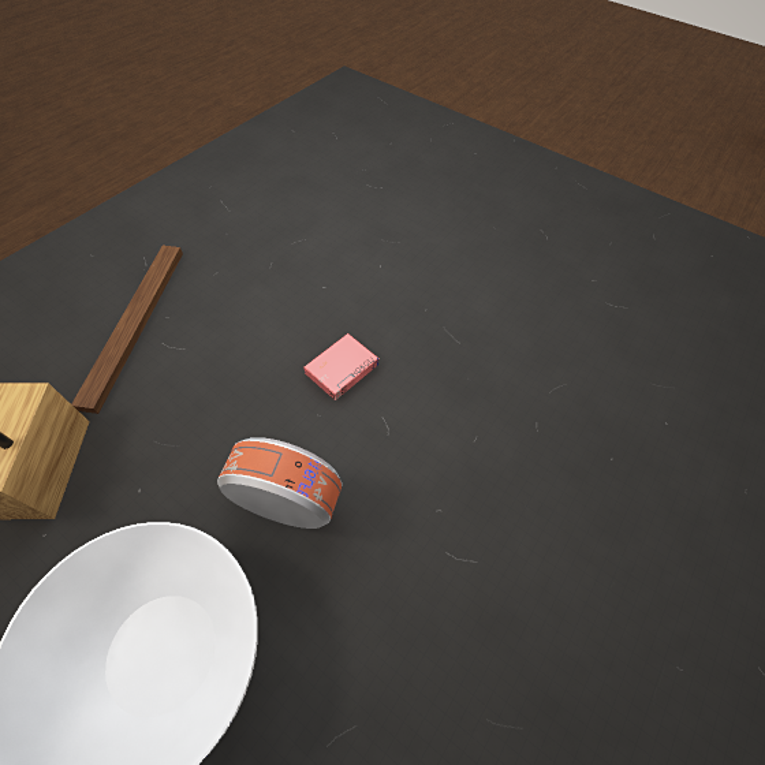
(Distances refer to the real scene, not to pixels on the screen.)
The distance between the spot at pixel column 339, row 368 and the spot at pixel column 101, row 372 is 22 cm.
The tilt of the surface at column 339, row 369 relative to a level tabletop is 0°.
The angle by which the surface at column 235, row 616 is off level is 46°.
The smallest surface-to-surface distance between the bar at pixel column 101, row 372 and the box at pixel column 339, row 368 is 17 cm.
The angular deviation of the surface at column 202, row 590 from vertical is 52°.
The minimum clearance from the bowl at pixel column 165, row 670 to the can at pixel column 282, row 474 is 3 cm.
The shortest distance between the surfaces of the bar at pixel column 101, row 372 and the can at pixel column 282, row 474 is 15 cm.
